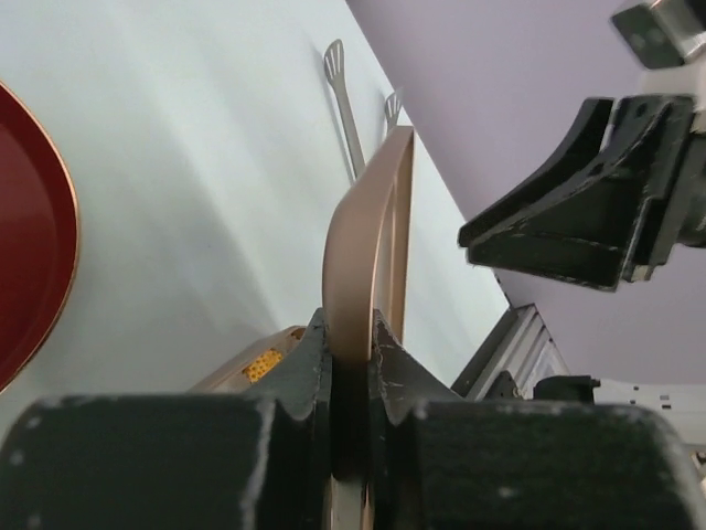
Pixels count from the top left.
**Question:** Compute the depth difference, the surface at (89,197) minus the surface at (548,460). Measure in cm.
**Answer:** 30.3 cm

**Question:** Compute the depth difference, the surface at (121,162) minus the surface at (78,245). Measure in cm.
**Answer:** 7.0 cm

**Question:** Compute the depth difference, the surface at (491,183) minus the surface at (168,374). Measure in cm.
**Answer:** 46.0 cm

**Question:** Q: distance between the surface at (491,183) and the surface at (78,245) (cm)?
**Answer:** 67.6 cm

**Question:** How long would a straight line from the surface at (121,162) to the surface at (548,460) be (cm)?
**Answer:** 40.6 cm

**Question:** The surface at (111,183) is how far from the camera (cm)?
**Answer:** 35.0 cm

**Question:** Based on this photo, what's the distance between the surface at (168,374) and the surface at (89,197) (cm)?
**Answer:** 15.1 cm

